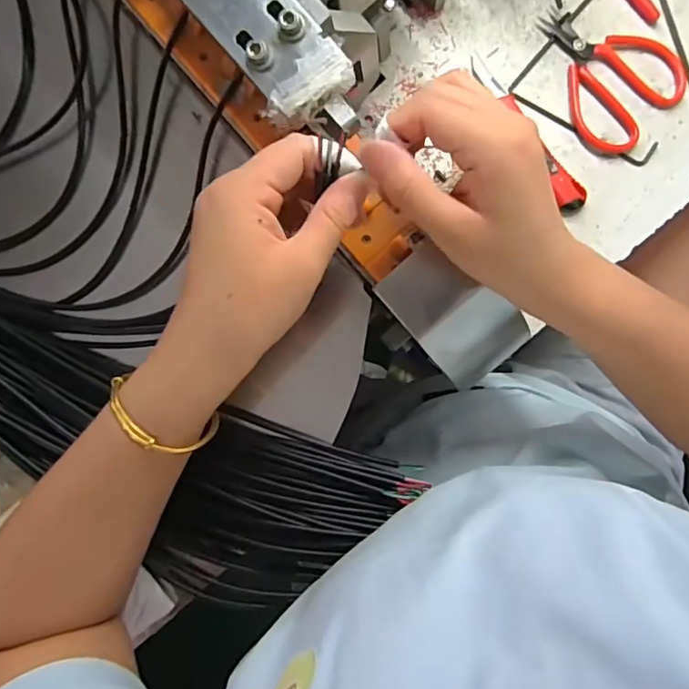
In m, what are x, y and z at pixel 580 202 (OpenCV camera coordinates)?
(0.198, -0.119, 0.418)

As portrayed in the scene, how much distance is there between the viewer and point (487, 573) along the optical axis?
9.08 inches

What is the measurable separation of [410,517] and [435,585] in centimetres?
5.7

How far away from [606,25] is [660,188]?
0.143 metres

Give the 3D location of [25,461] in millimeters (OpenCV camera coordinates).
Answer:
(-198, 72, 339)

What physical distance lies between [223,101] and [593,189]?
0.304m

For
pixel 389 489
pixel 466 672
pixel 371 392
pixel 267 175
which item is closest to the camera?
pixel 466 672

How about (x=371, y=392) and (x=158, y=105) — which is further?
(x=371, y=392)

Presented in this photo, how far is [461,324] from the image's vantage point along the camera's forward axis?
0.312 m

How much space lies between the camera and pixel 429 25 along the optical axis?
42.7 cm

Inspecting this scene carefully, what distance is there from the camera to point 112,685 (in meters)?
0.255

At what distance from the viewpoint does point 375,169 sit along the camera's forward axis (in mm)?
235

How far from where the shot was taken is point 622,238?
422 millimetres

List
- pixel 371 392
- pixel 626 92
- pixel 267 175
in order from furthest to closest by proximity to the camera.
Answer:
1. pixel 371 392
2. pixel 626 92
3. pixel 267 175

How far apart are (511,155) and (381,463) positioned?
206mm

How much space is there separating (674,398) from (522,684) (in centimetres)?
18.7

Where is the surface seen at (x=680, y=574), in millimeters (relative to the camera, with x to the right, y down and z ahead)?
(134, 92, 202)

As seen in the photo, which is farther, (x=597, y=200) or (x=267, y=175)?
(x=597, y=200)

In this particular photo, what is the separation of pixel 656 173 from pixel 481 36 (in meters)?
0.187

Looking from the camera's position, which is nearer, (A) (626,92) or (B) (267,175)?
(B) (267,175)

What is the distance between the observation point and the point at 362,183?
0.250 m

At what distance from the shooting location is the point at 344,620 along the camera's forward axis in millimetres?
238

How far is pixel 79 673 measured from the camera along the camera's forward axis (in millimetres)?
249
